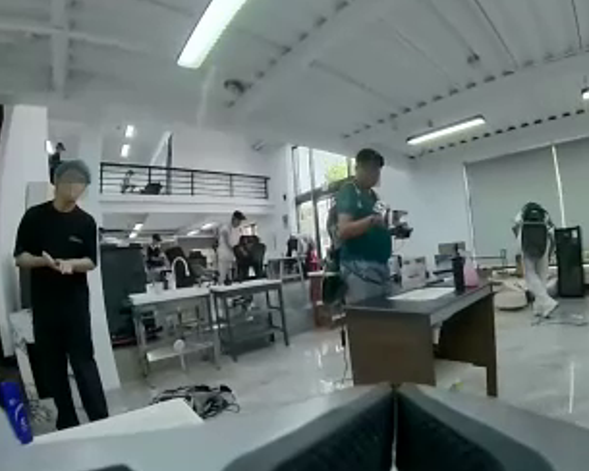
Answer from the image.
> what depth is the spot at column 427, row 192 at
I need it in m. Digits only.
5.18
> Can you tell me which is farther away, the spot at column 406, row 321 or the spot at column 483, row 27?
spot at column 483, row 27
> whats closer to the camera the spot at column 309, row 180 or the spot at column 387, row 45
spot at column 387, row 45
